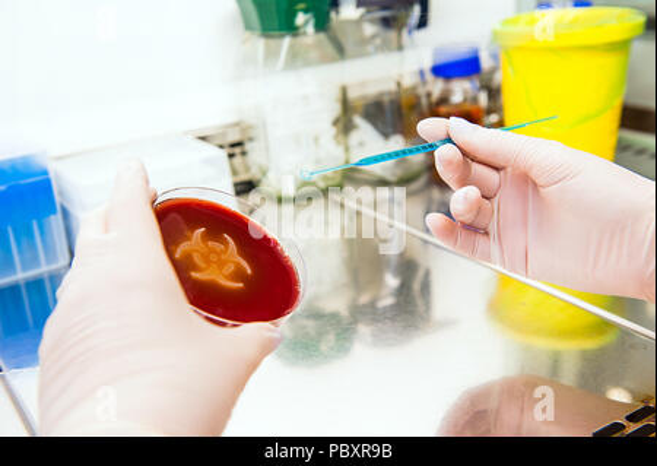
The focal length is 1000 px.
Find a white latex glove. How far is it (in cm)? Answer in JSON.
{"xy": [136, 338], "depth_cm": 50.5}
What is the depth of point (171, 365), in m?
0.504
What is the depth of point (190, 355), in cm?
51.0
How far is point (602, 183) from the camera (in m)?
0.572
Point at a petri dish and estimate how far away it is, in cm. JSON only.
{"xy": [228, 257], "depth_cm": 54.4}
